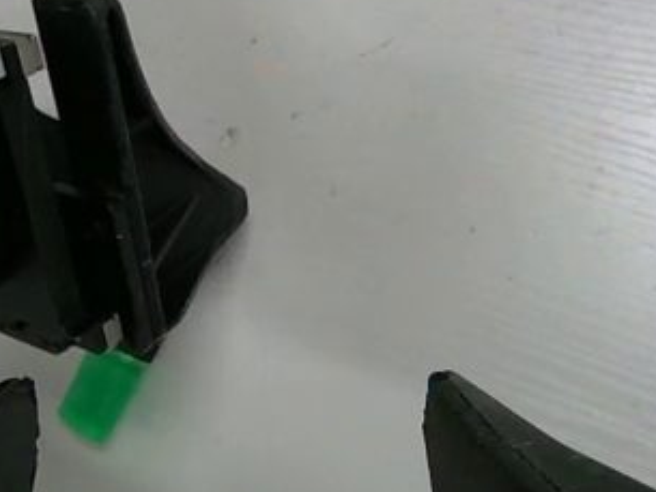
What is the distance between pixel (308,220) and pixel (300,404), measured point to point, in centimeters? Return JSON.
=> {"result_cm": 6.6}
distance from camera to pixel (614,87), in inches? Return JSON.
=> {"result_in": 11.4}
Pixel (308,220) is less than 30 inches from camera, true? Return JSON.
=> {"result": true}
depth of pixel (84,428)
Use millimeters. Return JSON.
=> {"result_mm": 312}
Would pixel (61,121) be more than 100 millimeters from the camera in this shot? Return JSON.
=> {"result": true}
